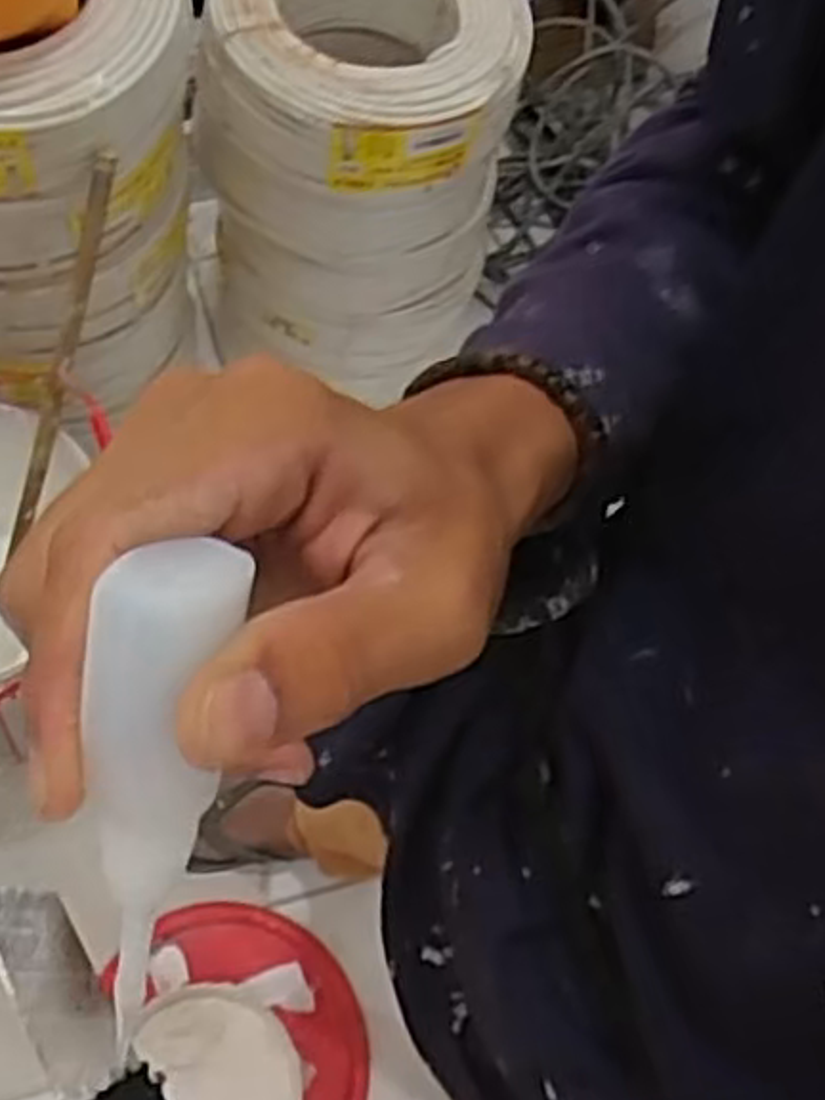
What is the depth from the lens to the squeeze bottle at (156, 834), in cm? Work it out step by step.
Edges: (212, 539), (120, 1063)
True size across the view ≈ 9.2 cm
Apparent size = √((212 − 120)² + (1063 − 539)²) = 532 px
Focal length ≈ 1180 px
Distance = focal length × true size / apparent size = 1180 × 9.2 / 532 = 20.4 cm
